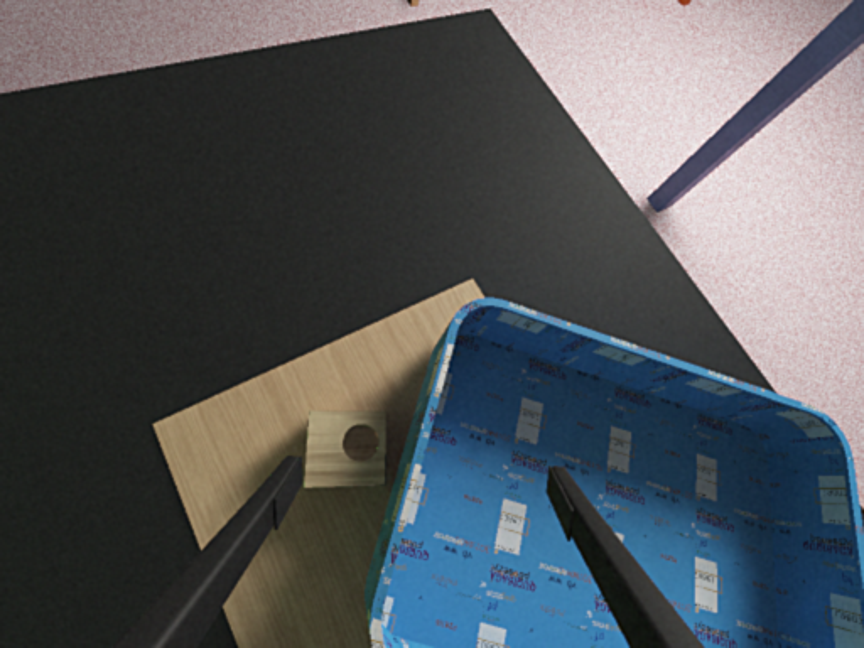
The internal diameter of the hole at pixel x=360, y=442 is 3 centimetres.
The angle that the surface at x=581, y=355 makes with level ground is 90°.
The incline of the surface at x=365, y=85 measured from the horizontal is 0°.
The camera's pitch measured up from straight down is 24°.
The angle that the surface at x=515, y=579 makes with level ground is 0°.
